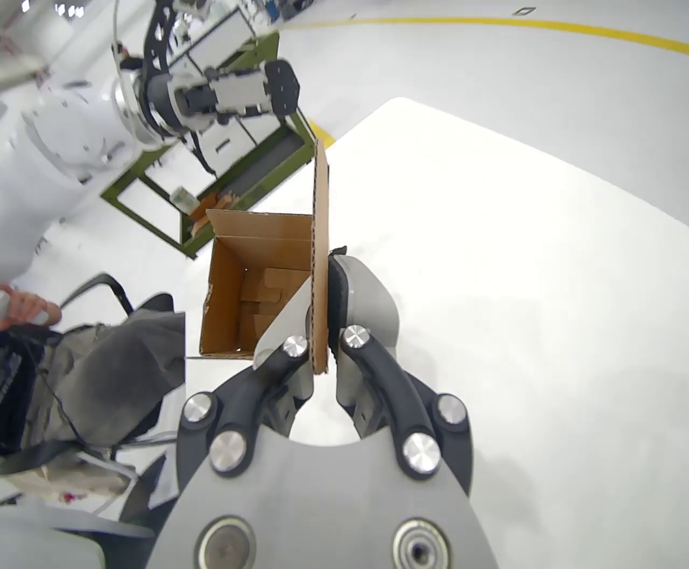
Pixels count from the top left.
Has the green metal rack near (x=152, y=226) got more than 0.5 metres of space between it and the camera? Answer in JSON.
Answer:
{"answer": true}
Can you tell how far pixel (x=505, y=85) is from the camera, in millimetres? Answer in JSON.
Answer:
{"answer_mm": 1256}
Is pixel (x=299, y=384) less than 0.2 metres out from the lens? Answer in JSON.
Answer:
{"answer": true}
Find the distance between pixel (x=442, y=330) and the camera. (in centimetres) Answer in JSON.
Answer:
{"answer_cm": 25.7}
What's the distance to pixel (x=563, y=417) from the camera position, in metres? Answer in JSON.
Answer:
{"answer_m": 0.180}
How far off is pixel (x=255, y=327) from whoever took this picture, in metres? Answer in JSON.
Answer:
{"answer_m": 0.195}
